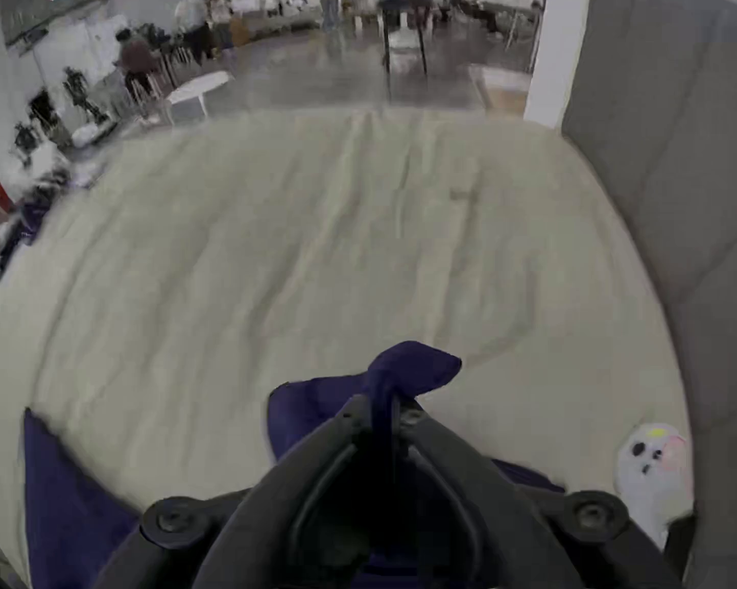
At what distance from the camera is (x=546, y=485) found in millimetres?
176

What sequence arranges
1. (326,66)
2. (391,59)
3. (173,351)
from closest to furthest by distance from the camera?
(173,351) < (391,59) < (326,66)

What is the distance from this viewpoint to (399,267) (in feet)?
1.000

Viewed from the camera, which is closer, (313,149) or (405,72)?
(313,149)

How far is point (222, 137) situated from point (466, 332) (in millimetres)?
625

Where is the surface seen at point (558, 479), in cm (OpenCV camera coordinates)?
(15.5, 16.0, 17.8)

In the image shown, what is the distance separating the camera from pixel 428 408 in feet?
0.744

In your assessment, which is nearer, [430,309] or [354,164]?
[430,309]

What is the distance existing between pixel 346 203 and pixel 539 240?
251mm

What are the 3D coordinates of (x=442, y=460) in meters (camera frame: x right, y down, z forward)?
(0.019, 0.045, 0.069)

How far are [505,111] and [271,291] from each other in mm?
2024

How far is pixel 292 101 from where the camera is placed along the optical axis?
6.199 ft

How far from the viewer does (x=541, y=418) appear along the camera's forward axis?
0.686ft

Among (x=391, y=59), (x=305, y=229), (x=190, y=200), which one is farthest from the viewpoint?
(x=391, y=59)

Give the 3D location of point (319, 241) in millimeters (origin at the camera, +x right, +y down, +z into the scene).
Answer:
(-57, -62, 331)

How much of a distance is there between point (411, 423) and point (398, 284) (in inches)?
8.47

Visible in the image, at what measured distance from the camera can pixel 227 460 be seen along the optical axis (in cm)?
21.0

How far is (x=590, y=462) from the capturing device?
0.585 feet

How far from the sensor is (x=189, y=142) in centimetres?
54.6

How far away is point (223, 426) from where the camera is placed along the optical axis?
0.742 feet

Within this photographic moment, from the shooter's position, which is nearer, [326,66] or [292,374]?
[292,374]

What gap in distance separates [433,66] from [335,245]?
308.0cm

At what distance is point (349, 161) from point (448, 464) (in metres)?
0.435
